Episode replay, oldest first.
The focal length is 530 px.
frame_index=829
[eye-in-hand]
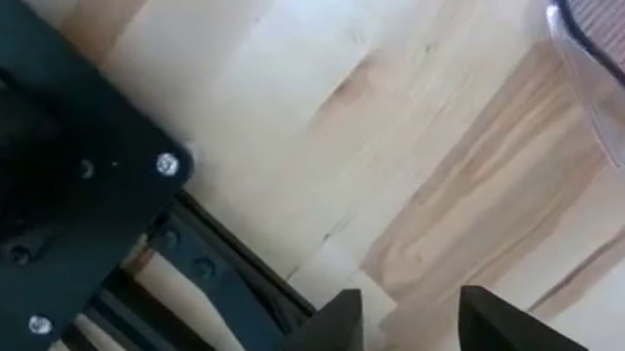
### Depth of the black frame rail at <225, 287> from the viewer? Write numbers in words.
two hundred thirty-three millimetres

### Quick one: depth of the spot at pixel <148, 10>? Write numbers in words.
two hundred forty-eight millimetres

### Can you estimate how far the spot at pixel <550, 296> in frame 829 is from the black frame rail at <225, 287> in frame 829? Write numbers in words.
one hundred forty-eight millimetres

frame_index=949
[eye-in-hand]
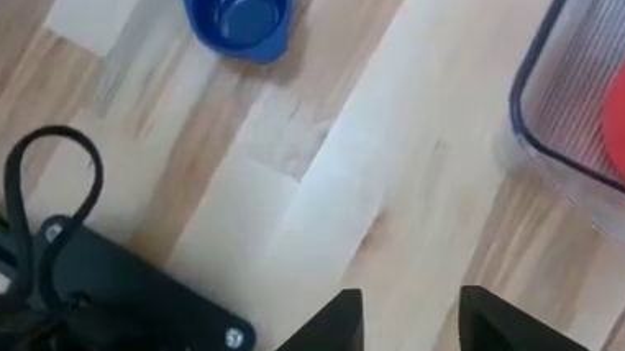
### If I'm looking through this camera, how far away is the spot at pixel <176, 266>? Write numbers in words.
two hundred ninety-three millimetres

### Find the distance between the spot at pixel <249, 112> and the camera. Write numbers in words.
two hundred ninety-six millimetres

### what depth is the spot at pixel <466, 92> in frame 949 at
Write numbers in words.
two hundred seventy-eight millimetres

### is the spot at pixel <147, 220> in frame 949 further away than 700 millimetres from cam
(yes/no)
no

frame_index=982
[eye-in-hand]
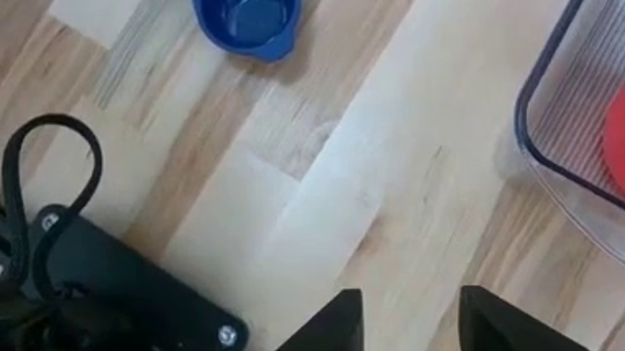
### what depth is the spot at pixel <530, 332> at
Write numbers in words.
seventy-seven millimetres

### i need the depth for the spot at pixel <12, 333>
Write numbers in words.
one hundred fifty-nine millimetres

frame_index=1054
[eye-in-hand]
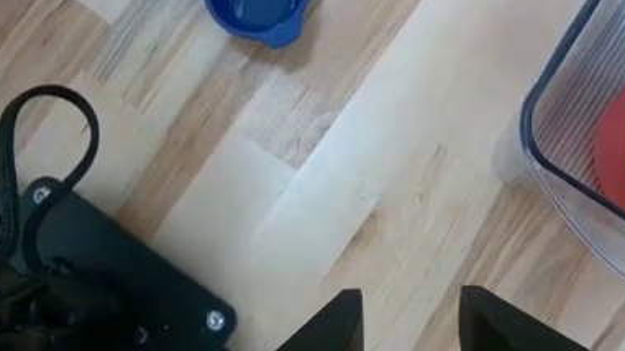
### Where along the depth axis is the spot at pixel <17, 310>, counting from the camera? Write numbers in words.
one hundred sixty-one millimetres

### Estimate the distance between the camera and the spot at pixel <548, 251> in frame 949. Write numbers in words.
two hundred sixty-one millimetres

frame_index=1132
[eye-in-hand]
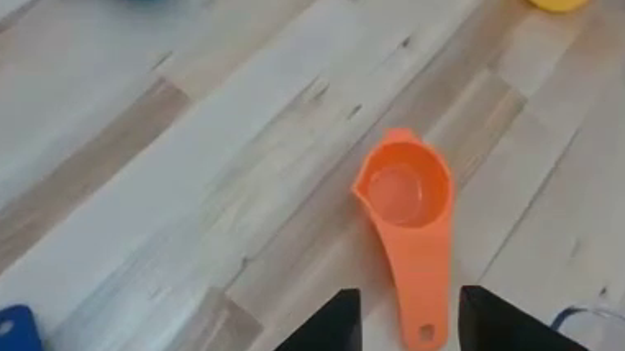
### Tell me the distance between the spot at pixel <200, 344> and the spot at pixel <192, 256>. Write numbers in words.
fifty-three millimetres

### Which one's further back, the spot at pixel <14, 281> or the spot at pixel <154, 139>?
the spot at pixel <154, 139>

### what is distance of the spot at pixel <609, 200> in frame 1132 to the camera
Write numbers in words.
three hundred seventy-seven millimetres

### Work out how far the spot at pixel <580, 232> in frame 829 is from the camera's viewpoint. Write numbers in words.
two hundred twenty-six millimetres

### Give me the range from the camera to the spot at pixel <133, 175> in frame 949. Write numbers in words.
three hundred three millimetres

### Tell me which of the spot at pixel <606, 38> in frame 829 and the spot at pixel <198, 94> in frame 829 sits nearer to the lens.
the spot at pixel <606, 38> in frame 829

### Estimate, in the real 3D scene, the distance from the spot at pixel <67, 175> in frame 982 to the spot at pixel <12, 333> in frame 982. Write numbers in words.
one hundred sixty-two millimetres

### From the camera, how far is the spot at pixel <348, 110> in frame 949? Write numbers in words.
two hundred eighty-seven millimetres

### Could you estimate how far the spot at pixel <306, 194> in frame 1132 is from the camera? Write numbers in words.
three hundred forty-eight millimetres

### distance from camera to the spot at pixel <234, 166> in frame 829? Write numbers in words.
two hundred fifty-three millimetres

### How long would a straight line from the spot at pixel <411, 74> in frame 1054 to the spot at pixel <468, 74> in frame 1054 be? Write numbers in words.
thirty millimetres

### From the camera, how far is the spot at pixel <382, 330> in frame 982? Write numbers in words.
two hundred seventy millimetres

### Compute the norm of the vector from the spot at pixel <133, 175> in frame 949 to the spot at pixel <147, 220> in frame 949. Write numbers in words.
twenty-seven millimetres

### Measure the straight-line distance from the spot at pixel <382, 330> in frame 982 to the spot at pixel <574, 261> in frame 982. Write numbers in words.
one hundred six millimetres

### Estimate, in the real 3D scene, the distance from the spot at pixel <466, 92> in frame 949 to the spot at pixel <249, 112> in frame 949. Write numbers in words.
one hundred sixteen millimetres

